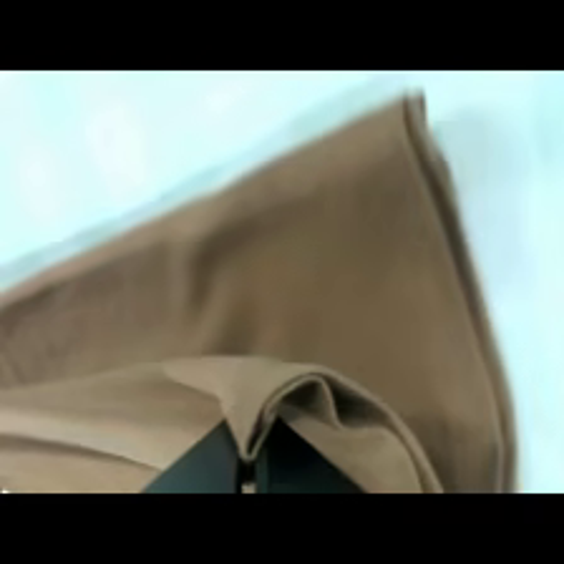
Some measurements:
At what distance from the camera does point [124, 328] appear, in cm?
I'd estimate 29.7 cm.
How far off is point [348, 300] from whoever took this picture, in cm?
Roughly 22.1 cm from the viewpoint.
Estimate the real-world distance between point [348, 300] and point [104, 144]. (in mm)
147 mm
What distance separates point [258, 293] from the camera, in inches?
I'd say 9.6 in.
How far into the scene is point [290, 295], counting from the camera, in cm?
Roughly 23.6 cm from the viewpoint.
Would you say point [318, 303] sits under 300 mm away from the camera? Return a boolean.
True
